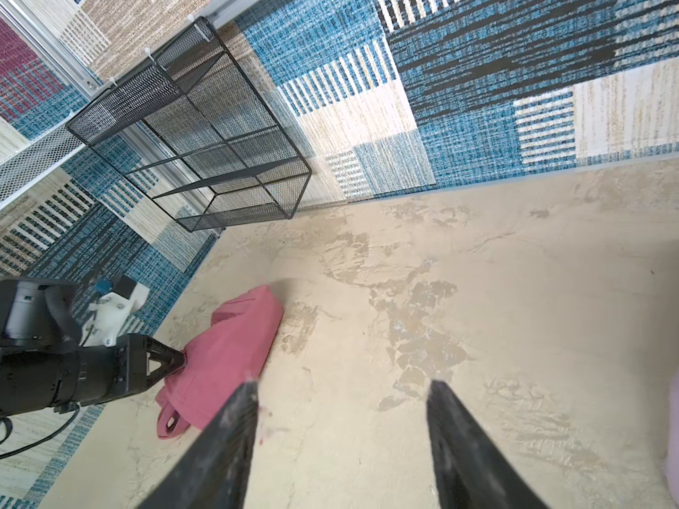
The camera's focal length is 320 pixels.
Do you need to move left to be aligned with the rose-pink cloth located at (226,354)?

Yes

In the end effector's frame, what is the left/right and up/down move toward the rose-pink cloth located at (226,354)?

0.167 m to the left, 0.286 m down

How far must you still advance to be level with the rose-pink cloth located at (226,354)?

0.277 m

